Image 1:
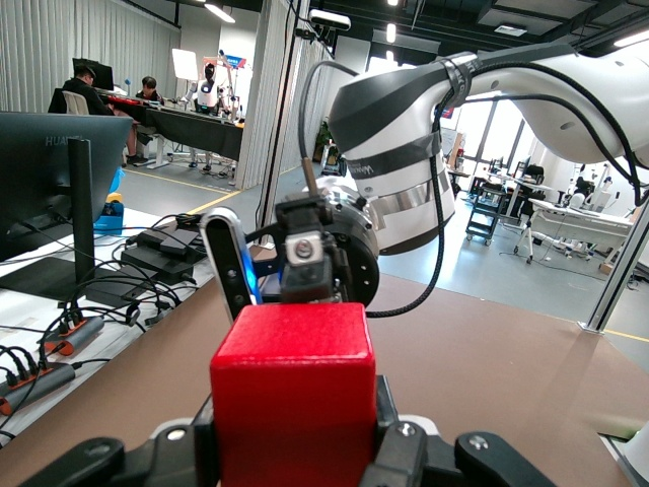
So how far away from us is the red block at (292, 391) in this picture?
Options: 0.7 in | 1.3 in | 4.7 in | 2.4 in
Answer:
4.7 in
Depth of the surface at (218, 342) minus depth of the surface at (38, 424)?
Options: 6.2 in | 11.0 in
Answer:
11.0 in
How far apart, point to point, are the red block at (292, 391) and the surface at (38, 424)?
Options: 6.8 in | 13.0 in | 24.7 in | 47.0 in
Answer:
24.7 in
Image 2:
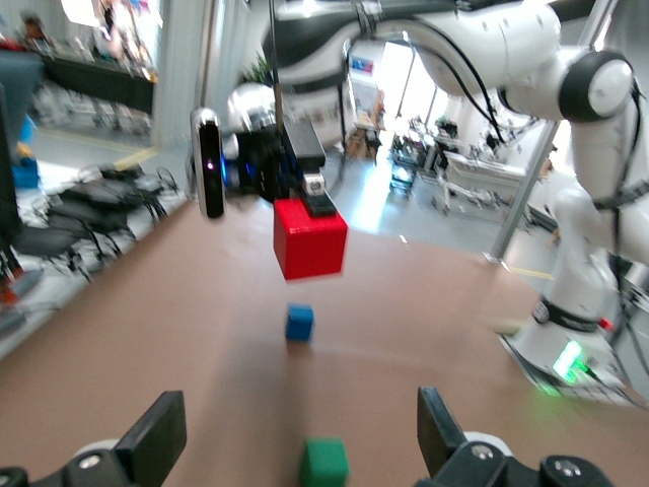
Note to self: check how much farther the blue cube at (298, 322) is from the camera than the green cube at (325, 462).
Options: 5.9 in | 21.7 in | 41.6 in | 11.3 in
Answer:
11.3 in
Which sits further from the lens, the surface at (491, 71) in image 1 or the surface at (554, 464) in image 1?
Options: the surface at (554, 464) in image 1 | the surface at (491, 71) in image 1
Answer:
the surface at (554, 464) in image 1
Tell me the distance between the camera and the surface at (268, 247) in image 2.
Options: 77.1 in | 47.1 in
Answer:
47.1 in
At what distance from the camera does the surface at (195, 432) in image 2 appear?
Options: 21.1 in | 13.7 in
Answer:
21.1 in
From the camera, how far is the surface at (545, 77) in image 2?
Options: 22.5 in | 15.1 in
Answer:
22.5 in
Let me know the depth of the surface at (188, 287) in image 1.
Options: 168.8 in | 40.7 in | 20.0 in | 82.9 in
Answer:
40.7 in
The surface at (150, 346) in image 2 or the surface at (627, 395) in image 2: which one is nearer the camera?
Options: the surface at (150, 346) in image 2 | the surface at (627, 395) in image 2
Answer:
the surface at (150, 346) in image 2
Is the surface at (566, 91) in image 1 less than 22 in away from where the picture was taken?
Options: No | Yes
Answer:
Yes
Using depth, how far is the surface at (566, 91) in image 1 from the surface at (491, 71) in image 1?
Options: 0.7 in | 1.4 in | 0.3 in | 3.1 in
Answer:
3.1 in
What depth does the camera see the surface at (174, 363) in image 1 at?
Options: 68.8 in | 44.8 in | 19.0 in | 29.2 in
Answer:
29.2 in
